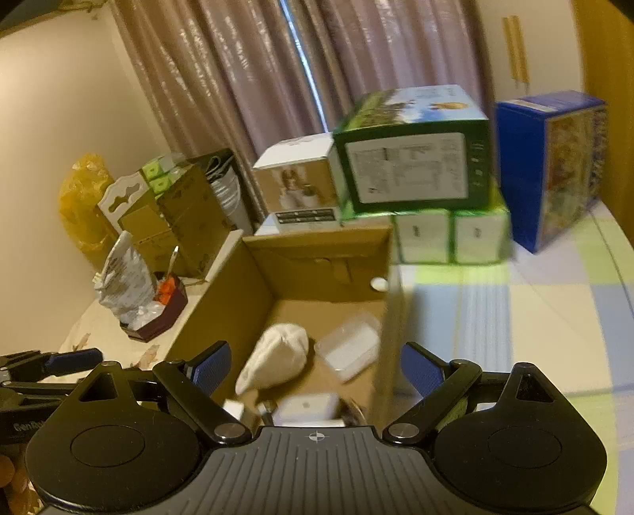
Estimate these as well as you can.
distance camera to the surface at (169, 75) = 4 ft
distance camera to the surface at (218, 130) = 5 ft
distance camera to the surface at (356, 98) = 4 ft
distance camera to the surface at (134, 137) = 5 ft
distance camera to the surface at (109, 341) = 3 ft
